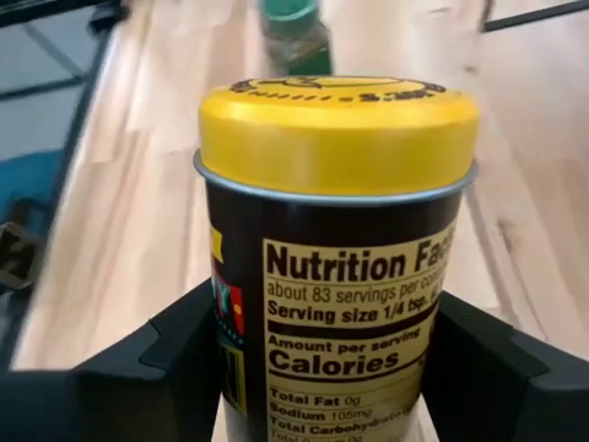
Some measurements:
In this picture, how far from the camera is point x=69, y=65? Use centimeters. Approx. 178.9 centimeters.
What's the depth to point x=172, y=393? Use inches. Approx. 2.4 inches.
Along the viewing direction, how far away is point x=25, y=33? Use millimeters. Approx. 2057 millimeters.
